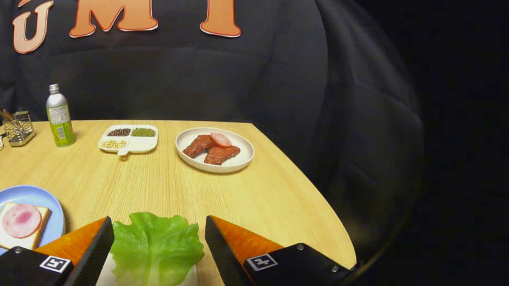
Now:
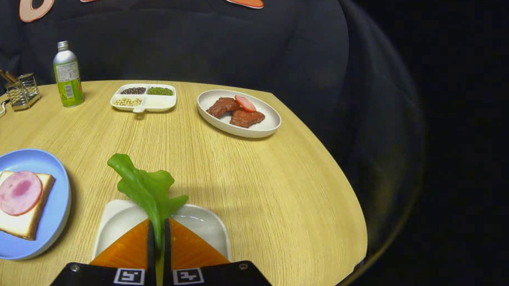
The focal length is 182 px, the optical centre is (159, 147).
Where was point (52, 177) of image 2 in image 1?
[49, 210]
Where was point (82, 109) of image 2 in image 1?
[74, 150]
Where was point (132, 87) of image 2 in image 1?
[118, 129]
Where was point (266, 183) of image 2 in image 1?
[235, 212]
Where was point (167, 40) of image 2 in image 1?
[149, 79]
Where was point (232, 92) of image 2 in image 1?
[209, 129]
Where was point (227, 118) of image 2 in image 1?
[202, 156]
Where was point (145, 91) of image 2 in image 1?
[130, 132]
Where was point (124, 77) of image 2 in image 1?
[111, 115]
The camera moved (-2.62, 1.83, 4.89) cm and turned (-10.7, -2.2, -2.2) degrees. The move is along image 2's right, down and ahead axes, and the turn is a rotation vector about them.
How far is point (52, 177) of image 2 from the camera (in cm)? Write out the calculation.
In image 1: (49, 210)
Lens distortion: too large to triangulate
Estimated depth ~ 21.8 cm
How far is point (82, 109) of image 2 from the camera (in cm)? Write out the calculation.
In image 1: (74, 150)
Lens distortion: too large to triangulate
Estimated depth ~ 41.8 cm
